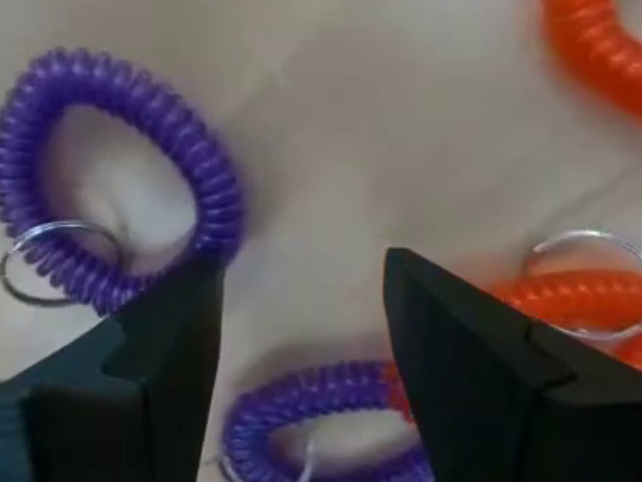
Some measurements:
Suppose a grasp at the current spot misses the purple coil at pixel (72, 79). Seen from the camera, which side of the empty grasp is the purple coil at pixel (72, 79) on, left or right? left
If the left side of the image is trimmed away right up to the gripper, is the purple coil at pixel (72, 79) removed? yes
